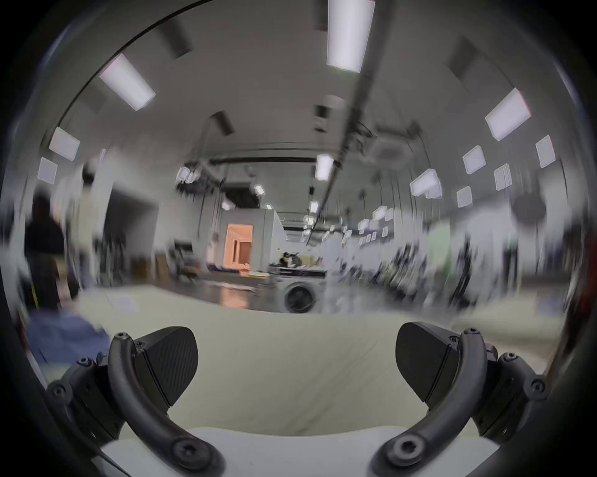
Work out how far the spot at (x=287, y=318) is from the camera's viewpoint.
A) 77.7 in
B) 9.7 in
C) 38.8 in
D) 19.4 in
C

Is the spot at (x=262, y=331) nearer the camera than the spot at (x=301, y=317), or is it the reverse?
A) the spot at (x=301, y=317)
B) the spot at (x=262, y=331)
B

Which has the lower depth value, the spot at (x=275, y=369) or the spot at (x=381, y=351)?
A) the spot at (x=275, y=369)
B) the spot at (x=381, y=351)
A

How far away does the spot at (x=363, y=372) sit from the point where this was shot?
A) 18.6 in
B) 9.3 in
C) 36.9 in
A

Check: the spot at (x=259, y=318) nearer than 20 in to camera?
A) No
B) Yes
A

